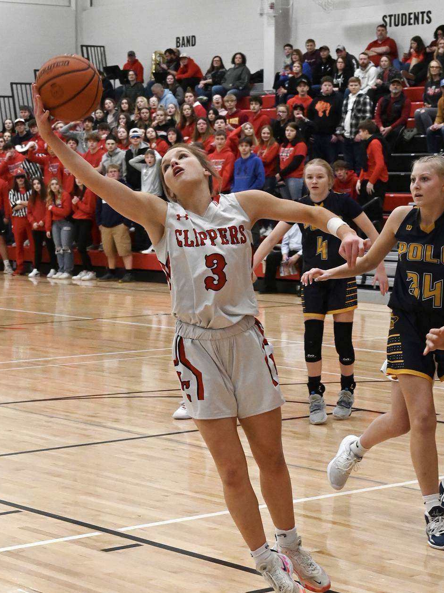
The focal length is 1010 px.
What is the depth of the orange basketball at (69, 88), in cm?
407.0
